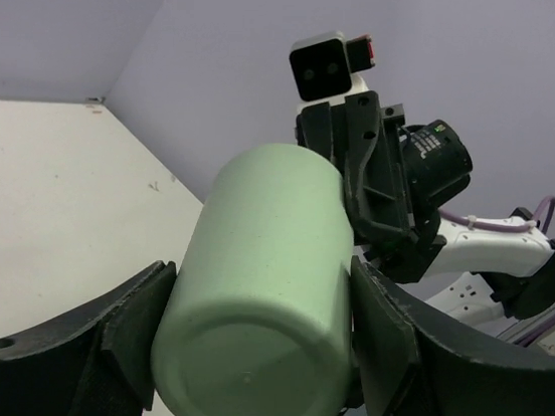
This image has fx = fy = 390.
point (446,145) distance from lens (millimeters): 325
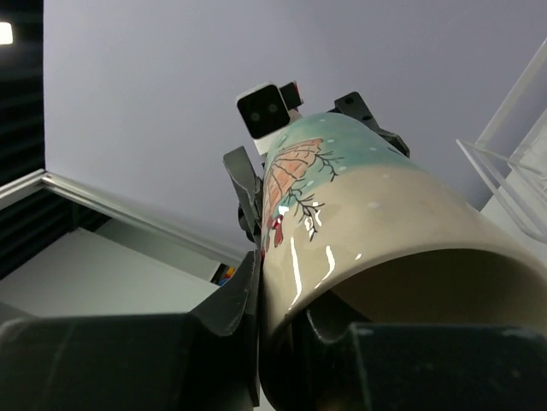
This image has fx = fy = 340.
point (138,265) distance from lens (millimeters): 3107
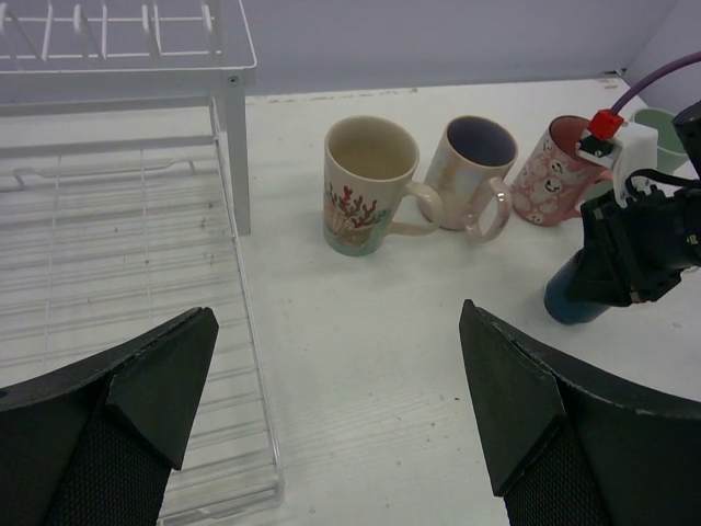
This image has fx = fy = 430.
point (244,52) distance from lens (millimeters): 303
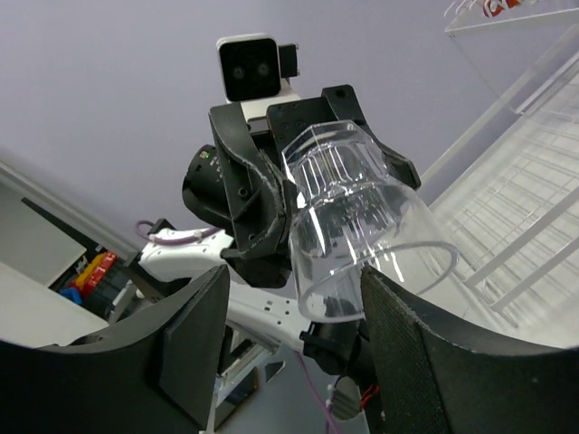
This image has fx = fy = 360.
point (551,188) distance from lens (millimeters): 513
